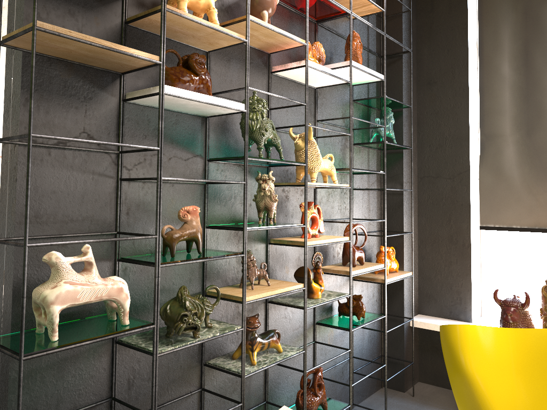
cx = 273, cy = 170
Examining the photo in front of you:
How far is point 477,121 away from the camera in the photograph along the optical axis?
159 inches

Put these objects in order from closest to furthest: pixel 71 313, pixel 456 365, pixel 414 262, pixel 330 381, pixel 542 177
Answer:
pixel 71 313, pixel 456 365, pixel 330 381, pixel 542 177, pixel 414 262

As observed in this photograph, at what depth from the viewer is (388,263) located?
3.55 metres

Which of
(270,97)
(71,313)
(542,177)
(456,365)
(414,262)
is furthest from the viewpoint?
(414,262)

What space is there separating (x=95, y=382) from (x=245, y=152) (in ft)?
3.75

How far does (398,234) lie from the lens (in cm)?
354

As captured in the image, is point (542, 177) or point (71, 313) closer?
point (71, 313)

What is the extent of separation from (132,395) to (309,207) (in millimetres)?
1378

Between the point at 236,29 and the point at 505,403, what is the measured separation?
229 centimetres

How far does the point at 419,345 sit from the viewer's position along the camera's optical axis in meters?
4.00

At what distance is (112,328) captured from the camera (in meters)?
1.71

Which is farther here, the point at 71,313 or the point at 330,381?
the point at 330,381

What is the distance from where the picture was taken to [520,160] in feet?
11.8

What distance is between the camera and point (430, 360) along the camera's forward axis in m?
3.93

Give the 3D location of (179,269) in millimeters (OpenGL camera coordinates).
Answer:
(-443, -466, -2231)

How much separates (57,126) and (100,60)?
302 millimetres

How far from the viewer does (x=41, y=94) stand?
5.72 ft

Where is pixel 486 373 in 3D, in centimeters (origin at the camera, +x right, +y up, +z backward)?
(107, -102, -237)

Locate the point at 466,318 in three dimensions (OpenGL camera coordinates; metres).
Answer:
(1.54, -1.18, -3.77)

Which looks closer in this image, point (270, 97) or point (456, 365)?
point (456, 365)

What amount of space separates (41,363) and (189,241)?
0.73m

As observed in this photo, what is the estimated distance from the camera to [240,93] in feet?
8.52

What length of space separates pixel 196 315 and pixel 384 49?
2.38 meters
